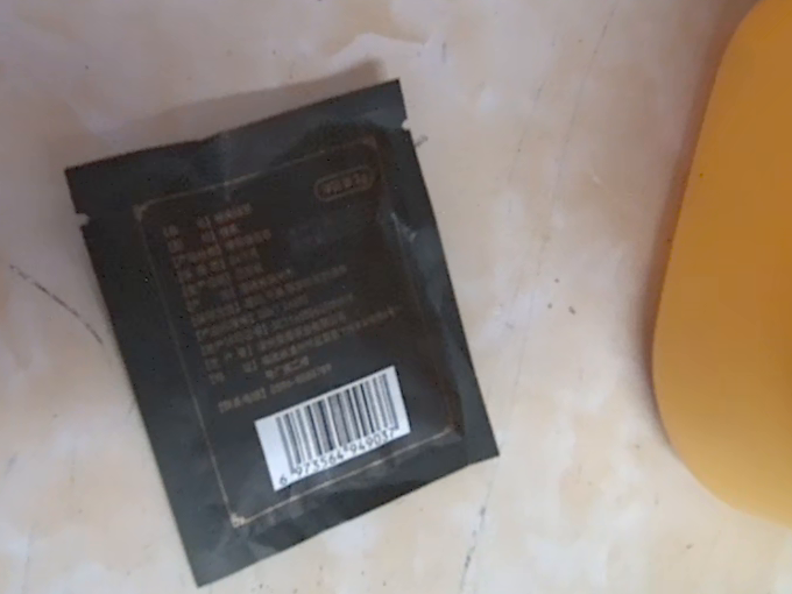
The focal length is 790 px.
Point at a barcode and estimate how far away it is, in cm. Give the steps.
Pixel: (336, 428)
Opposite edges: (265, 456), (402, 401)
Apparent size = sqrt((402 - 265)^2 + (456 - 401)^2) = 148 px
Physical size: about 3.5 cm
Depth = focal length * physical size / apparent size = 790 * 3.5 / 148 = 18.7 cm
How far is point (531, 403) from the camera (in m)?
0.203
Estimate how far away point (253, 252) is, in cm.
17.4
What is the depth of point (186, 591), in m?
0.175
